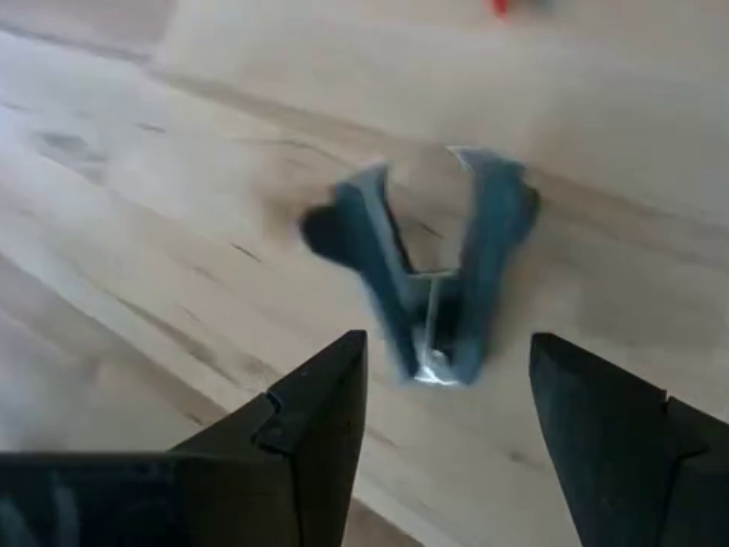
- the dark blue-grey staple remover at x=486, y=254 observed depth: 4.7 inches
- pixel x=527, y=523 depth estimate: 4.3 inches
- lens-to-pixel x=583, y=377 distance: 3.0 inches
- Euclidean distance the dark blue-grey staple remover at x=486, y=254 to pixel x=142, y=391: 4.9 inches
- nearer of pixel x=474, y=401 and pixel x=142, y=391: Pixel x=474, y=401
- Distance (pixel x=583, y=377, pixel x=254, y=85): 5.9 inches
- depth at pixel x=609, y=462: 2.7 inches
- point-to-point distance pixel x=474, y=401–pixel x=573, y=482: 1.6 inches
